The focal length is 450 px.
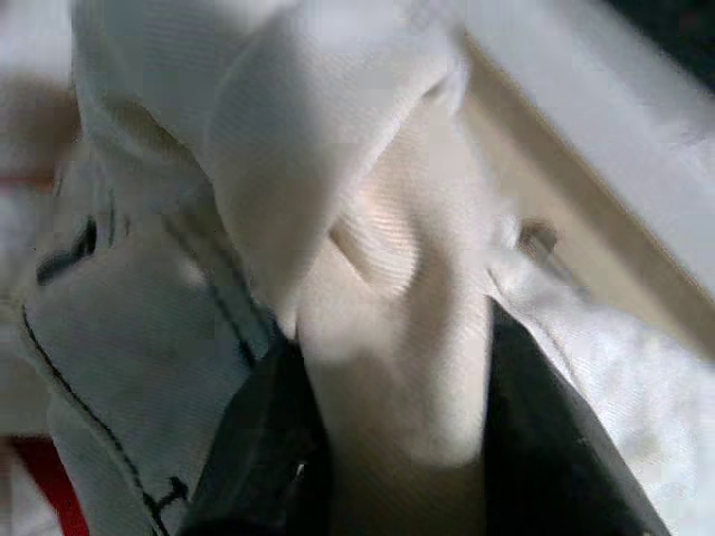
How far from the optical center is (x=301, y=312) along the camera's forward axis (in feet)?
0.216

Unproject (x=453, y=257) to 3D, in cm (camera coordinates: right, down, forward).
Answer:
(1.4, -0.1, 6.4)

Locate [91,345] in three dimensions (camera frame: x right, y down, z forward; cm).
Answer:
(-5.6, 1.7, 9.5)

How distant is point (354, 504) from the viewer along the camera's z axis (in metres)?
0.062

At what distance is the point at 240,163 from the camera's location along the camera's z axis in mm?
67

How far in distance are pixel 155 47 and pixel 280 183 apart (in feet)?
0.128

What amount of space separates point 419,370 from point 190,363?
0.177ft

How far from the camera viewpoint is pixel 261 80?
6.4cm

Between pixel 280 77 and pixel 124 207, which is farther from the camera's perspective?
pixel 124 207

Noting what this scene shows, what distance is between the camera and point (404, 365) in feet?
0.205

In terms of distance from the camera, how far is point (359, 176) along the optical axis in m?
0.063

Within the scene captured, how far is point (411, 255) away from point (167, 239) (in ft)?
0.202

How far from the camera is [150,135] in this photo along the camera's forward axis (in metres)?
0.097

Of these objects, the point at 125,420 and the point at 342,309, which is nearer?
the point at 342,309

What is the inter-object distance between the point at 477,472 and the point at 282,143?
0.173 feet

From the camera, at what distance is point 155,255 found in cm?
10.0

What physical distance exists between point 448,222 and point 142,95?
65 mm

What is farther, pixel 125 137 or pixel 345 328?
pixel 125 137

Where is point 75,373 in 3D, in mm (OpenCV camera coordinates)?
(-60, 23, 95)

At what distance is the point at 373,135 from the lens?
0.063 m
